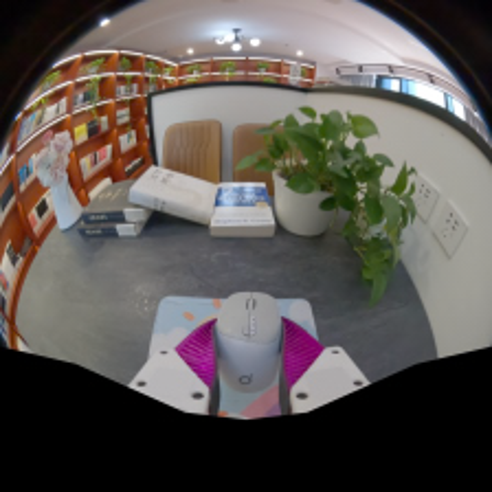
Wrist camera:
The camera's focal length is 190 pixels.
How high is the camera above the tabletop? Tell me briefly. The camera is at 280 mm.
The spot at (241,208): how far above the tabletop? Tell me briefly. Its height is 31 mm.
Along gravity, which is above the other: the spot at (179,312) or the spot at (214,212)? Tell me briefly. The spot at (214,212) is higher.
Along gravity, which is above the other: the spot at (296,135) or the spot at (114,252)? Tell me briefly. It's the spot at (296,135).
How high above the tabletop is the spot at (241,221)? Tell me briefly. It's 31 mm up.
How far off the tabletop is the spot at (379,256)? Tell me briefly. It's 69 mm up.
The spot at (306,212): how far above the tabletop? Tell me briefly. It's 72 mm up.
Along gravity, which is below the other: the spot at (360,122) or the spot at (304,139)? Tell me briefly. It's the spot at (304,139).
